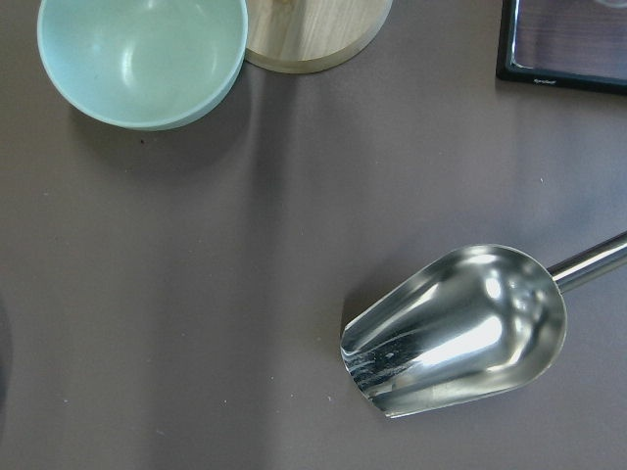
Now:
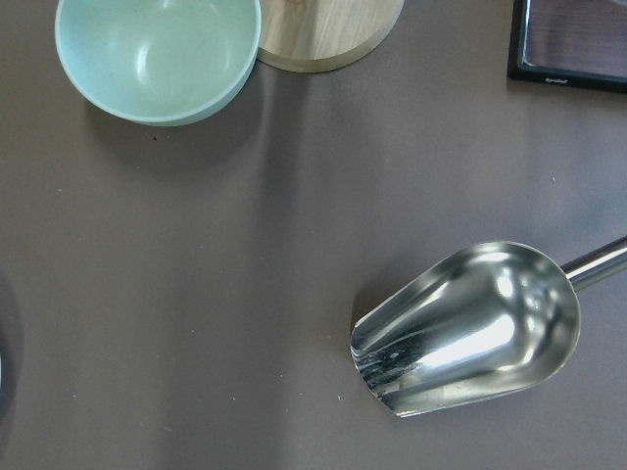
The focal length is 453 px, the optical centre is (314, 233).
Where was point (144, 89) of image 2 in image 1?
[130, 92]
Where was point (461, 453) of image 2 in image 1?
[451, 452]
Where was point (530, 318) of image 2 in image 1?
[517, 319]
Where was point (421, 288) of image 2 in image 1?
[412, 289]
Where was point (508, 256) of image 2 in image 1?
[496, 258]
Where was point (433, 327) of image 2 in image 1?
[423, 328]
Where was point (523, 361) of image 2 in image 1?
[511, 362]
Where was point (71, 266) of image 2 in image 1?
[58, 271]
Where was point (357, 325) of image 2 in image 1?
[347, 327]
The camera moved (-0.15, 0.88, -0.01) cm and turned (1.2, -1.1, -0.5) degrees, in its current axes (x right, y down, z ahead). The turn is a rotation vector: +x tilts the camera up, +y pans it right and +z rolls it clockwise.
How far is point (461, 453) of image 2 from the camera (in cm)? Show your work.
In image 1: (451, 452)
Lens distortion: small
With the camera's turn undone = (451, 452) rotated by (-1.2, 1.1, 0.5) degrees = (460, 466)
Disparity in y = 466 - 453 = 13 px
Pixels from centre = 466 - 233 = 233 px
Depth = (focal length * move down - pixels from centre * move ahead) / disparity = (453 * 0.88 - 233 * (-0.01)) / 13 = (398.64 - (-2.33)) / 13 = 400.97 / 13 = 30.8 cm
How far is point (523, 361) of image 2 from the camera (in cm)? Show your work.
In image 1: (511, 362)
Lens distortion: small
With the camera's turn undone = (511, 362) rotated by (-1.2, 1.1, 0.5) degrees = (522, 375)
Disparity in y = 375 - 361 = 14 px
Pixels from centre = 375 - 233 = 142 px
Depth = (focal length * move down - pixels from centre * move ahead) / disparity = (453 * 0.88 - 142 * (-0.01)) / 14 = (398.64 - (-1.42)) / 14 = 400.06 / 14 = 28.6 cm
